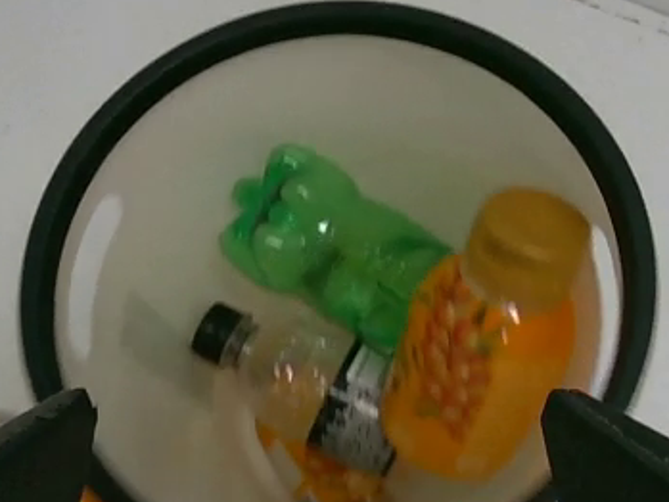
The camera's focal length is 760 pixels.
**Find the real distance, not the image one, between the spot at pixel (583, 374) and the spot at pixel (280, 125).**
Looks like 5.8 inches.

**What's the camera depth reading for the bin at (336, 14)?**
That's 10.3 inches.

**What distance separates the spot at pixel (27, 112) from the camera?**
I'd estimate 22.1 inches.

**If I'm looking through this camera, how far away is the spot at pixel (497, 491)?**
Estimated at 9.0 inches.

